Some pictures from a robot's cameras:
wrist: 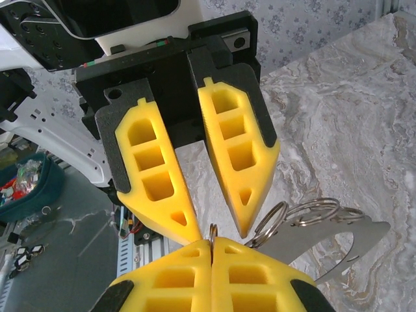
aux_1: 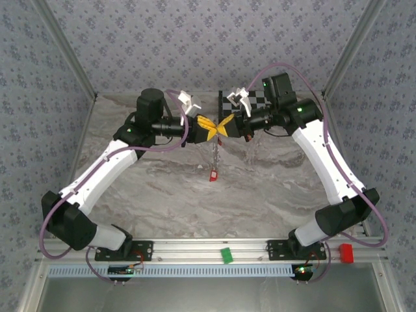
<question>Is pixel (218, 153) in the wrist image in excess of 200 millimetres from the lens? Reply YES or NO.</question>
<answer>NO.</answer>
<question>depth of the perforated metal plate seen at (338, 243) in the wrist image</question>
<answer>Approx. 398 millimetres.</answer>
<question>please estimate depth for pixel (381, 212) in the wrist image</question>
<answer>Approx. 398 millimetres.</answer>
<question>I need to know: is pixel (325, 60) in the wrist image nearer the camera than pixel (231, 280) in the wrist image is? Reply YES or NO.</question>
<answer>NO.</answer>
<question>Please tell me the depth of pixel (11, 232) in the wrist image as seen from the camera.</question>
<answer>Approx. 768 millimetres.</answer>
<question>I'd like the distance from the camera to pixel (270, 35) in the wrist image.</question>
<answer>Approx. 703 millimetres.</answer>
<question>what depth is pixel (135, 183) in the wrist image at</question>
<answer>Approx. 98 millimetres.</answer>
